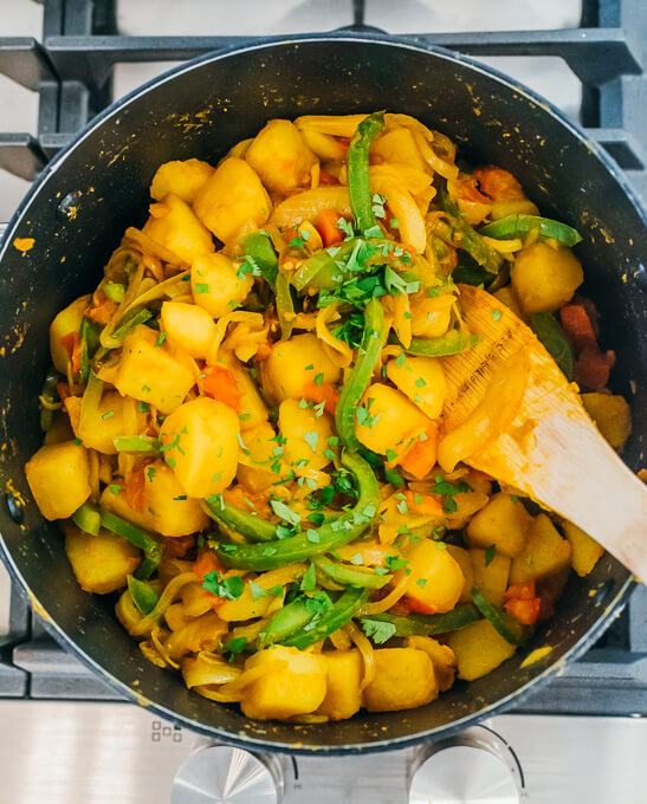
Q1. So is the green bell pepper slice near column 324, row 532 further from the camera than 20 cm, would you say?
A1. Yes

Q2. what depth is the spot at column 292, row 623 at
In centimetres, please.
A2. Roughly 47.4 cm

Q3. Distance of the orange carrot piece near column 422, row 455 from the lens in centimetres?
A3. Roughly 48.7 cm

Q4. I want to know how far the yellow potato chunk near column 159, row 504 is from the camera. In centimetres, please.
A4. Roughly 48.1 cm

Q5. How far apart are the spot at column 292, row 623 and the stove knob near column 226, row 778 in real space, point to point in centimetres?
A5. Roughly 7.3 cm

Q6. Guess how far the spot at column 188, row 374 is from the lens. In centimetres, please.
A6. Roughly 47.8 cm

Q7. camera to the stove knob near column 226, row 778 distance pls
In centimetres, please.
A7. Roughly 48.6 cm

